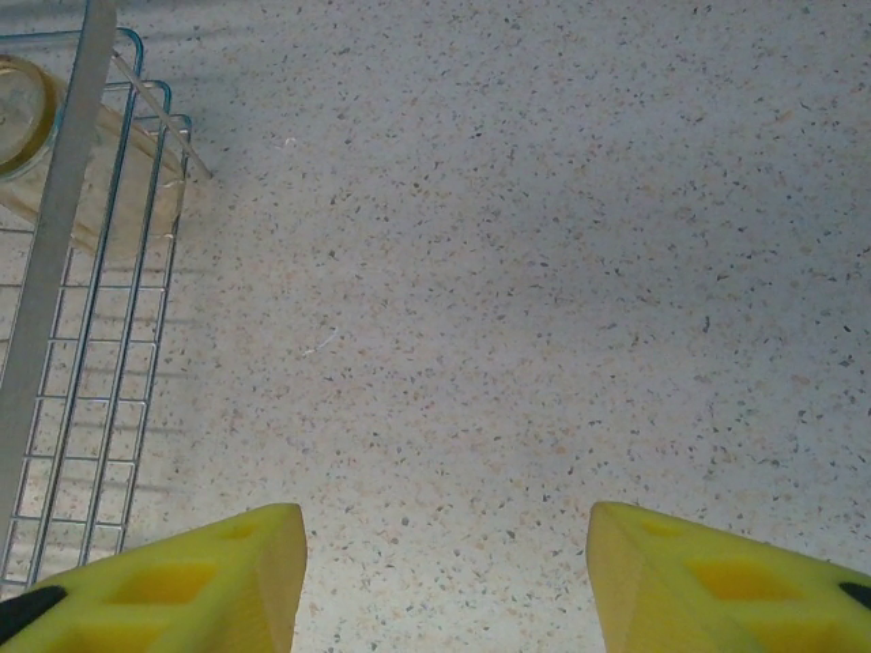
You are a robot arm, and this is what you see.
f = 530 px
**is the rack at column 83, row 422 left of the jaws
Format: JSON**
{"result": true}

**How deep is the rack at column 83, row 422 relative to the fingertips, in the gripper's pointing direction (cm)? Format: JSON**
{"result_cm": 17.6}

